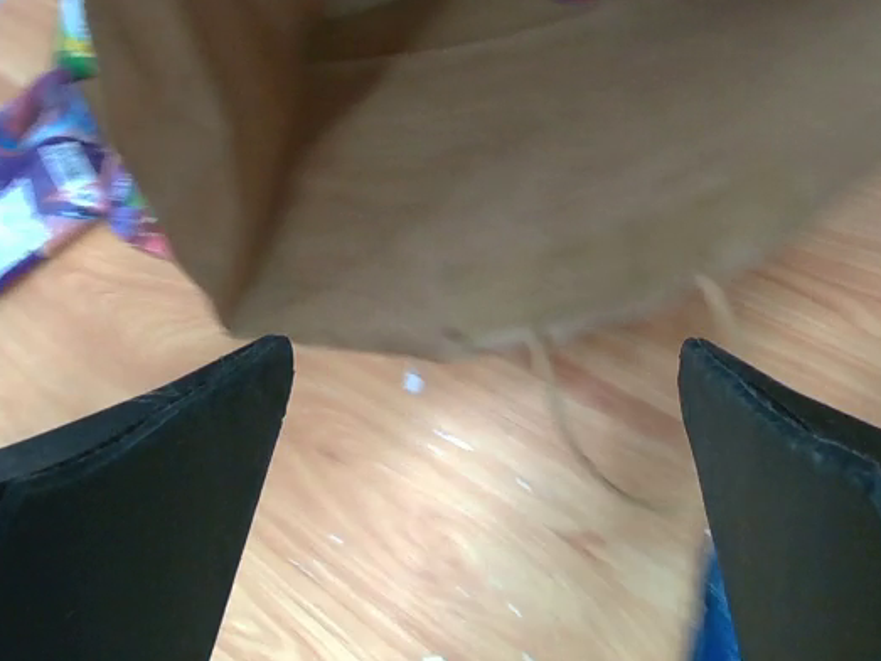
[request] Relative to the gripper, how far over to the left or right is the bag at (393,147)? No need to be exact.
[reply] Left by 6cm.
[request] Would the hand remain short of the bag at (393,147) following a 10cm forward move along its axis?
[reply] Yes.
